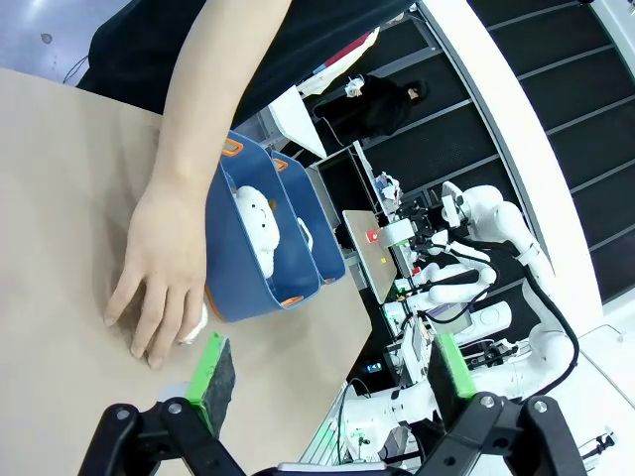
How far into the scene is the spot at pixel column 338, row 427, counting from the camera? Report lengths in inches. Reply in plain English.
About 36.8 inches from the camera.
Would the spot at pixel column 212, row 103 be farther from the viewpoint than the spot at pixel column 578, row 277?
No
Need to know the nearer one: the spot at pixel column 32, row 283 or the spot at pixel column 474, row 197. Reply in plain English.
It looks like the spot at pixel column 32, row 283 is nearer.
Give me the depth of the spot at pixel column 386, row 59. Report lengths in inches. Reply in plain English.
162.0 inches, roughly.
The spot at pixel column 386, row 59 and the spot at pixel column 212, row 103: distance? Report lengths in inches. Reply in plain English.
Around 176.4 inches, point to point.
please estimate depth for the spot at pixel column 65, row 59
Report lengths in inches. Reply in plain English.
Its depth is about 51.0 inches.
Using depth, how far is the spot at pixel column 32, row 283 from the spot at pixel column 65, row 59? Report lengths in inches. Reply in plain English.
It's about 68.0 inches.
Find the distance between the spot at pixel column 474, row 197 and the spot at pixel column 338, row 427. Report lengths in inches. Reply in plain English.
Around 29.2 inches.
